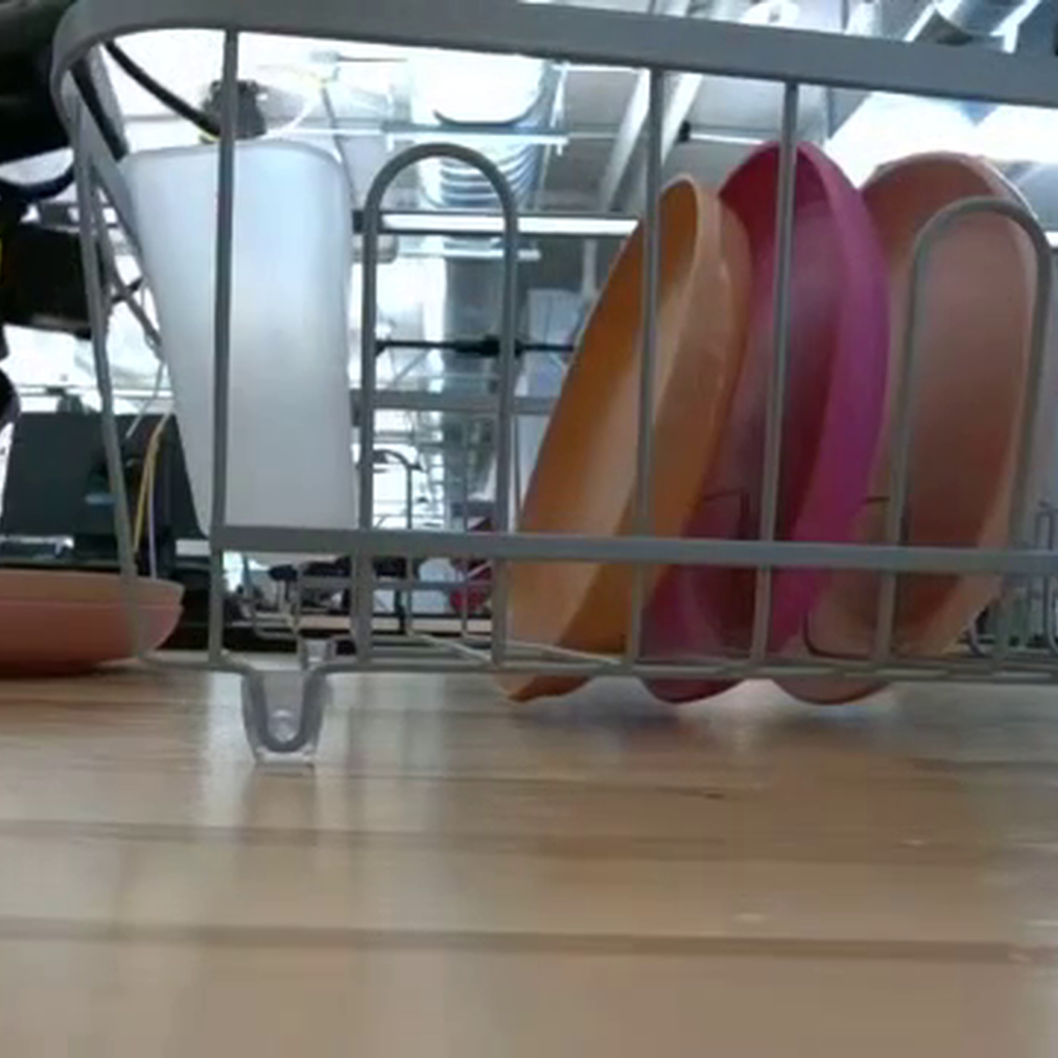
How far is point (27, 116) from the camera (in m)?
0.382
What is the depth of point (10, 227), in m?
0.381
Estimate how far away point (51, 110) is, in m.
0.383
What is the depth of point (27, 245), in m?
0.382
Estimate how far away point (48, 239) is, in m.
0.384
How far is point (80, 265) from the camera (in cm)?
38.7
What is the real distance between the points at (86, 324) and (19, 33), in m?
0.114
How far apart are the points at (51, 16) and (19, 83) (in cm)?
2.9
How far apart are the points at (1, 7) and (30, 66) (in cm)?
3.0
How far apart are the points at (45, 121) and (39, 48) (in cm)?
2.7
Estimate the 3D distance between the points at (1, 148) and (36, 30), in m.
0.048
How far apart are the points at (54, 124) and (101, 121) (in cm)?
1.8
